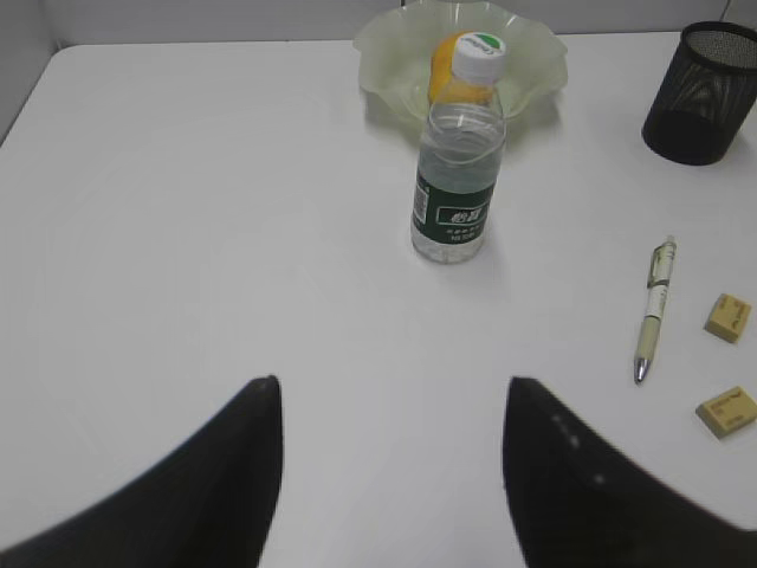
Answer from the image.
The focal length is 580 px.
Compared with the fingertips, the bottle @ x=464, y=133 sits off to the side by 4.9 cm to the right.
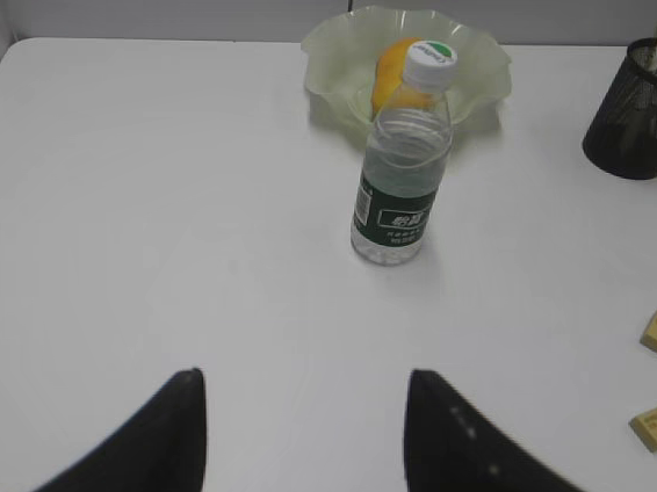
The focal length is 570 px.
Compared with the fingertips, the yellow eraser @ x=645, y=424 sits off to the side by 21.9 cm to the right.
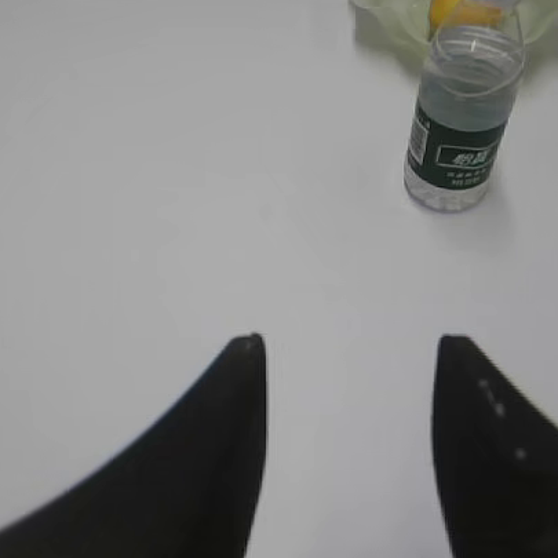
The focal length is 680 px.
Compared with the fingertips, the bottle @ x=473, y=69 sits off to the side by 7.2 cm to the right.
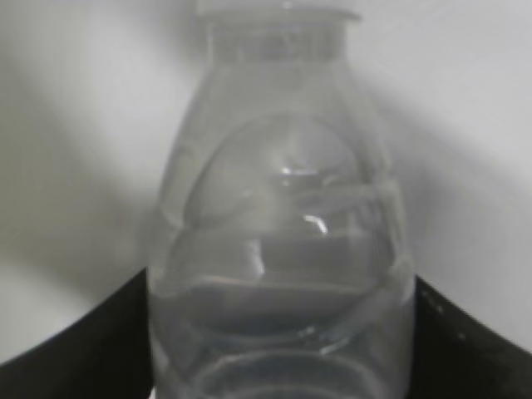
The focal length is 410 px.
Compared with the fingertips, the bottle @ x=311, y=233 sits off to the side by 1.1 cm to the right.
